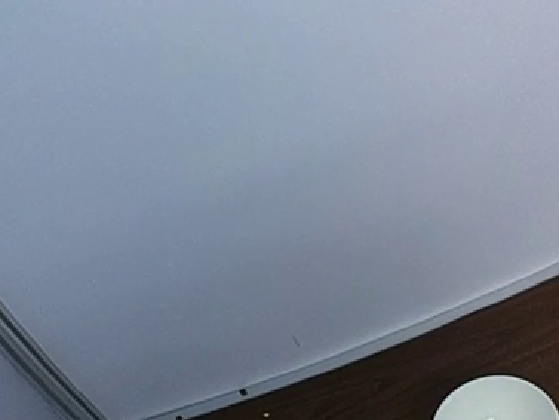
The range from the camera to the spot at pixel column 358, row 202 is 52.2 cm.
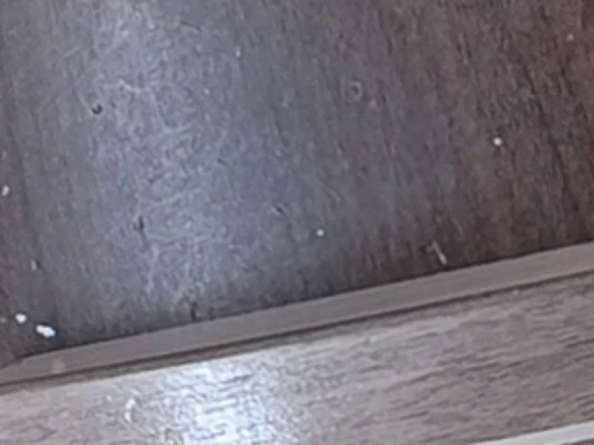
The range from the camera to the spot at pixel column 172, row 223 is 13.8 cm.
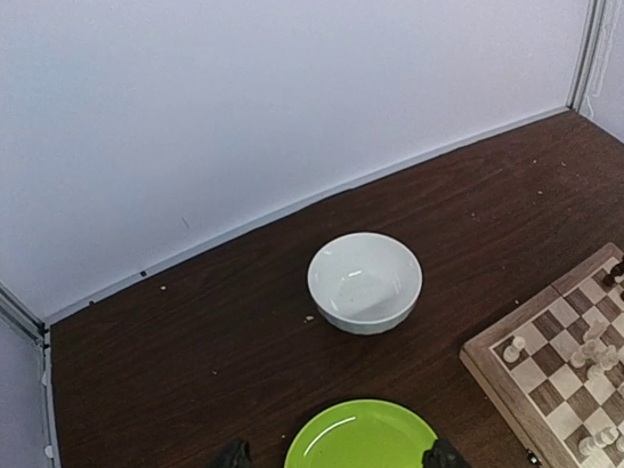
The range from the camera to the spot at pixel column 29, row 355 is 46.0 cm.
